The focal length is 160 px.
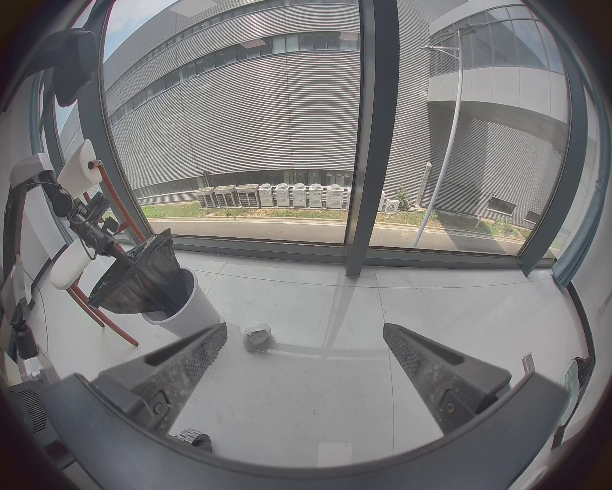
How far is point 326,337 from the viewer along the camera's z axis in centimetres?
55.5

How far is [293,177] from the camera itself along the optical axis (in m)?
0.672

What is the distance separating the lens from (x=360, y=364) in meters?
0.471

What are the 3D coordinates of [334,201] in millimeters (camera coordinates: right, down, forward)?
(131, -198, 722)

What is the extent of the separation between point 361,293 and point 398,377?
14.45 inches

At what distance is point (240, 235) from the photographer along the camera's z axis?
36.44 inches

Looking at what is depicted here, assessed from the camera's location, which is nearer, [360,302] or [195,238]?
[360,302]

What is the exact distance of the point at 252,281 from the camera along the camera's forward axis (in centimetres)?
75.3

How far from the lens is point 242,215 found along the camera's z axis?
2.738 ft

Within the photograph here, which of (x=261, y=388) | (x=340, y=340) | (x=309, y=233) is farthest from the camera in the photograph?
(x=309, y=233)

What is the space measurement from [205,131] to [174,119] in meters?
0.193

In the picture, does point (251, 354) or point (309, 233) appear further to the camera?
point (309, 233)

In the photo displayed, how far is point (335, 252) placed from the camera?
821 millimetres

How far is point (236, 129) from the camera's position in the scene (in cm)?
54.8

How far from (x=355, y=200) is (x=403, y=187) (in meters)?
0.244

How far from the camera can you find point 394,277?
746 millimetres

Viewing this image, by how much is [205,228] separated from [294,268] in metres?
0.615

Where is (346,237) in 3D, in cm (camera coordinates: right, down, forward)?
(20.4, -4.3, 80.7)

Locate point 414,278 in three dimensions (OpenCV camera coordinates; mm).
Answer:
(546, 166, 728)

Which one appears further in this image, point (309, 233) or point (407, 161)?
point (309, 233)

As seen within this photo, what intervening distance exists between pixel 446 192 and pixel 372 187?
1.565 feet

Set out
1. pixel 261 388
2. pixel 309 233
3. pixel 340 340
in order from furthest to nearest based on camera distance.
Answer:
pixel 309 233
pixel 340 340
pixel 261 388

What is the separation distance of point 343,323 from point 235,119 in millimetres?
900
